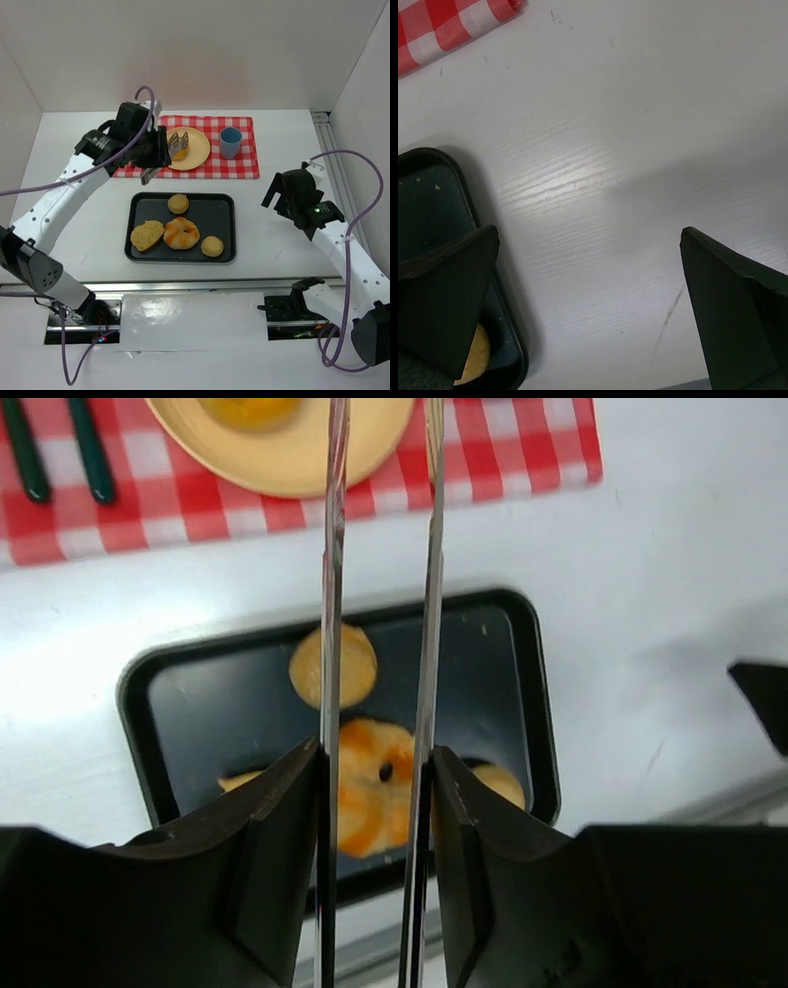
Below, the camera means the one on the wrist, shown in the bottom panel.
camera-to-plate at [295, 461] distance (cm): 35.6
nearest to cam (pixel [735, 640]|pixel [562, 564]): pixel [562, 564]
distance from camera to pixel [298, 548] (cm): 37.9
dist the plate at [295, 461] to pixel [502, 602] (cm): 20.4
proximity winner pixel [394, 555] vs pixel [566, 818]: pixel [394, 555]
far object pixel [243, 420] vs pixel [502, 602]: pixel [502, 602]
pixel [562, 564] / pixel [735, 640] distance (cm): 23.4
